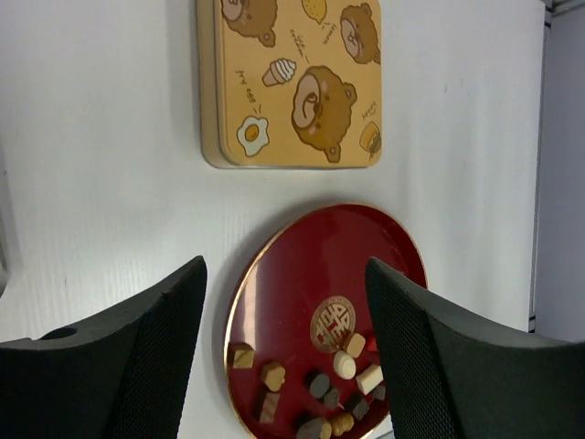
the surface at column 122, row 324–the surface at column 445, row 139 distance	55 centimeters
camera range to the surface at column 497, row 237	64 centimeters
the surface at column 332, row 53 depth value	35 centimeters
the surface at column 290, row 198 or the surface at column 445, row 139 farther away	the surface at column 445, row 139
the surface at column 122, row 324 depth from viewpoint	8 centimeters
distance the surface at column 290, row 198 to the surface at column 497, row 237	44 centimeters
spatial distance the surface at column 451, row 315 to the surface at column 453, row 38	58 centimeters
